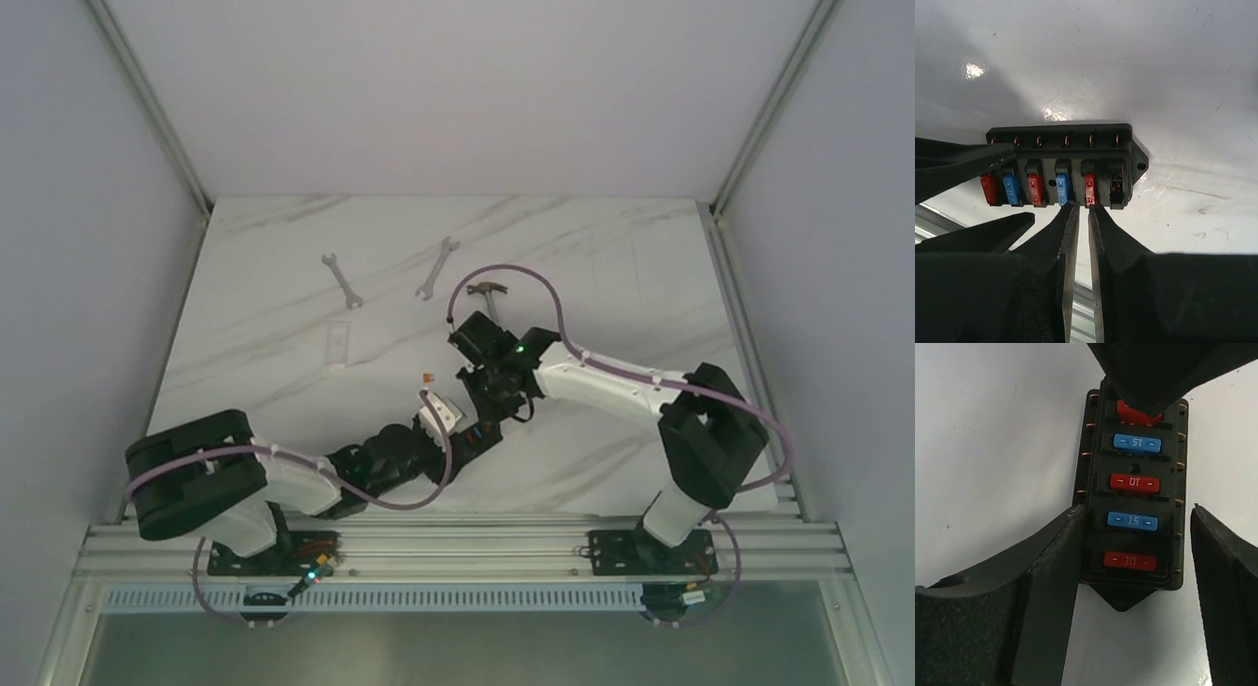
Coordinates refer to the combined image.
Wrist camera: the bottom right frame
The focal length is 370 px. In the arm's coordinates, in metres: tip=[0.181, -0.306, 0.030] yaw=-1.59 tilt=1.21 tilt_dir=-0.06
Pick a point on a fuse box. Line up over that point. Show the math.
Fuse box: pixel (1134, 494)
Spot straight below the gripper: (1122, 511)
Offset right in the image: about 0.005 m
Offset up in the image: about 0.005 m
Image right, in the arm's axes = (cos(yaw), sin(yaw)) = (cos(-1.59), sin(-1.59)) = (-0.019, -1.000)
Image up, in the arm's axes = (-sin(yaw), cos(yaw)) = (1.000, -0.019)
Move = offset right * image right + offset up * image up = 0.005 * (-0.019, -1.000) + 0.005 * (1.000, -0.019) = (0.005, -0.005) m
Goal = tip + move = (0.181, -0.306) + (0.005, -0.005) = (0.186, -0.311) m
Distance to move = sqrt(0.005^2 + (-0.005)^2) = 0.007 m
Already lined up (within 0.02 m)? 0.007 < 0.02, so yes
